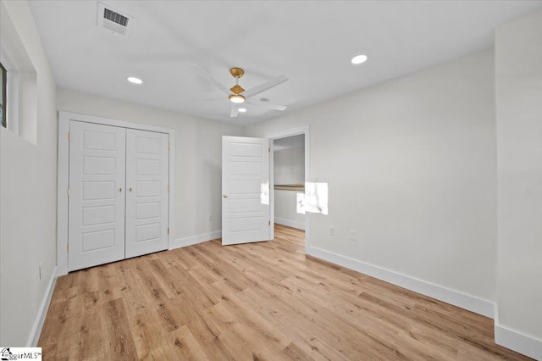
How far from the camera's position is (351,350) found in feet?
4.98

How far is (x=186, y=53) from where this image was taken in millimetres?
1998

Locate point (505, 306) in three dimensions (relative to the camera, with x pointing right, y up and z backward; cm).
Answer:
(183, -98, -158)

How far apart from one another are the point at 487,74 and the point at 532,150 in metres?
0.89

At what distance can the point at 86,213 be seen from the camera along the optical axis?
2.91 metres

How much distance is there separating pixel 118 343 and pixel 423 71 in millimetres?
3898

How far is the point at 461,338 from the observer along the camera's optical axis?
1.63 meters

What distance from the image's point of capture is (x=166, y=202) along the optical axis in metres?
3.67

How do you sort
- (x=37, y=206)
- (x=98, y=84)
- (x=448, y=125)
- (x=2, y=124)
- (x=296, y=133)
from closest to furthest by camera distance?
1. (x=2, y=124)
2. (x=37, y=206)
3. (x=448, y=125)
4. (x=98, y=84)
5. (x=296, y=133)

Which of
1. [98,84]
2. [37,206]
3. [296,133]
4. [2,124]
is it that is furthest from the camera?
[296,133]

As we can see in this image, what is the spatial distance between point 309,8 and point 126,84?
2.47 m

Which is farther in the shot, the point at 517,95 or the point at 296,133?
the point at 296,133

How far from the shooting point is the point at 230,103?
3.36m

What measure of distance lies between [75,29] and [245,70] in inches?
57.8

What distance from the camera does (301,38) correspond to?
1786mm

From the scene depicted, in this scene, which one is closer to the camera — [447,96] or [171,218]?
[447,96]

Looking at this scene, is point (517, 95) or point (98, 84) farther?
point (98, 84)

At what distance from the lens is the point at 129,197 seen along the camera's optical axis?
326 cm

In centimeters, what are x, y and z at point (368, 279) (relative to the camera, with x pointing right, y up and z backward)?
(126, -127, -261)

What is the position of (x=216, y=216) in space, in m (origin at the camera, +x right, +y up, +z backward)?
(-1.19, -0.79, -4.41)

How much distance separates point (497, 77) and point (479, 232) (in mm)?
1388

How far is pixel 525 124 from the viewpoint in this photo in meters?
1.52

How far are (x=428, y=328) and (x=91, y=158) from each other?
175 inches
